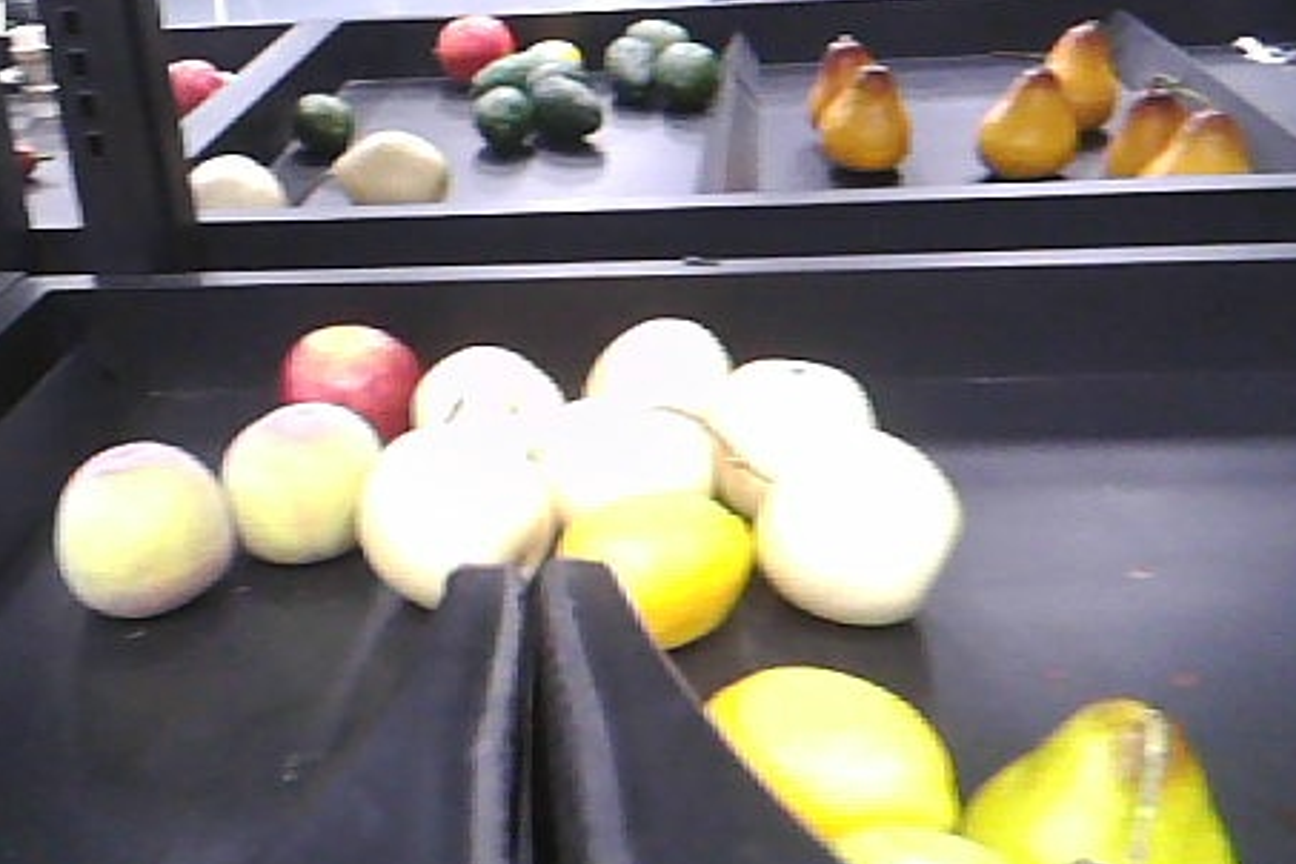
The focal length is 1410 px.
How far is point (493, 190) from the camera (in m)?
1.20
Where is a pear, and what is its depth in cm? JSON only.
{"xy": [1025, 130], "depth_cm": 111.3}
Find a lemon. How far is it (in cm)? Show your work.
Position in the image: (676, 550)
Edge pixels: (614, 501), (731, 611)
Span in pixels = √((731 − 614)² + (611 − 501)²) = 161 px
Real span ≈ 6.6 cm
Depth = focal length × real span ÷ span in pixels = 1410 × 6.6 ÷ 161 = 57.8 cm
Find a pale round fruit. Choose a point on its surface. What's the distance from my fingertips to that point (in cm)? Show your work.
Where the fingertips would meet: at (524, 670), depth ≈ 12.0 cm
Pale round fruit: at (859, 527), depth ≈ 56.9 cm
Ahead = object depth − fingertip depth = 56.9 − 12.0 = 44.9 cm
Right of the fingertips ≈ 13.5 cm
Down from the fingertips ≈ 5.4 cm
Total distance = √(ahead² + right² + down²) = √(44.9² + 13.5² + 5.4²) = 47.2 cm
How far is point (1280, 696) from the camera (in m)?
0.54
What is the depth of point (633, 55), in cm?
144.1
